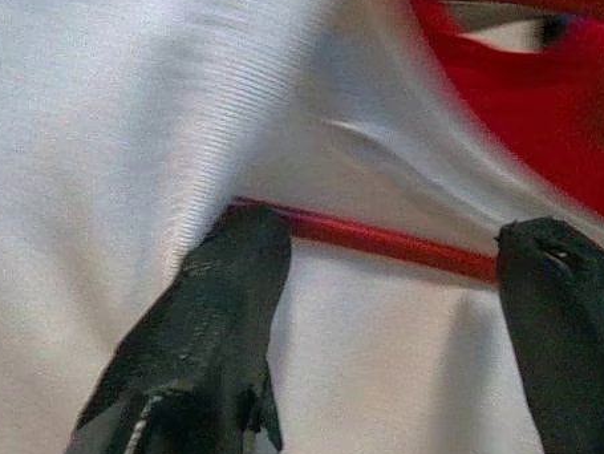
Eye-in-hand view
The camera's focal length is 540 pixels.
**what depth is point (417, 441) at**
12.4 cm

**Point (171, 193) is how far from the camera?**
8.8 cm

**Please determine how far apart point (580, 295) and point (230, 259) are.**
4.9 cm

